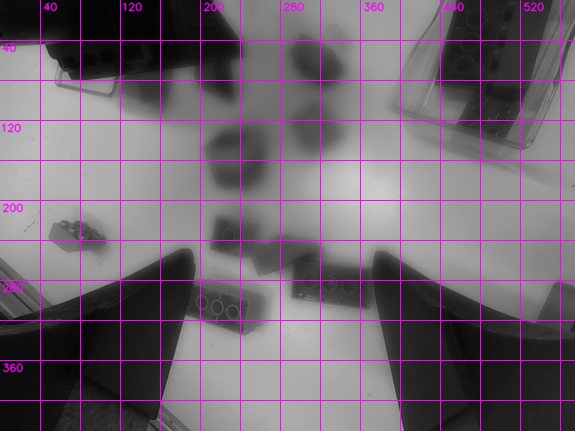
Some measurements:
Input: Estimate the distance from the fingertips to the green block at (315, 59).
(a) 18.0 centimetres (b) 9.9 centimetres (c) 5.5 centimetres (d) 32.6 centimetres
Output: (a) 18.0 centimetres
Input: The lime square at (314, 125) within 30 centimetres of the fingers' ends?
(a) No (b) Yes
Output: (b) Yes
